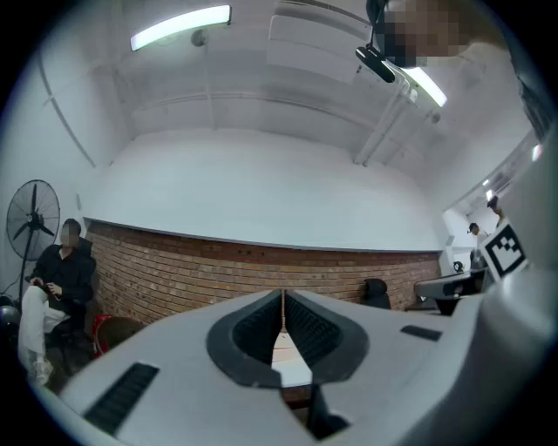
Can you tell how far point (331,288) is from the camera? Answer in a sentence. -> Point (331,288) lies at roughly 1018 mm from the camera.
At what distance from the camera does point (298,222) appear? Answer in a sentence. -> Point (298,222) has a depth from the camera of 1109 mm.
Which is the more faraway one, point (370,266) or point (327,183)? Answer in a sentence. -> Between point (370,266) and point (327,183), the one lying at greater depth is point (327,183).
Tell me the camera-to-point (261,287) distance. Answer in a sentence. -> The estimated depth of point (261,287) from the camera is 951 mm.
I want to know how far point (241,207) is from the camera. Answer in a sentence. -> From the lens, point (241,207) is about 1089 mm away.
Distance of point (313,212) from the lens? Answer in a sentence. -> The camera is separated from point (313,212) by 1185 mm.
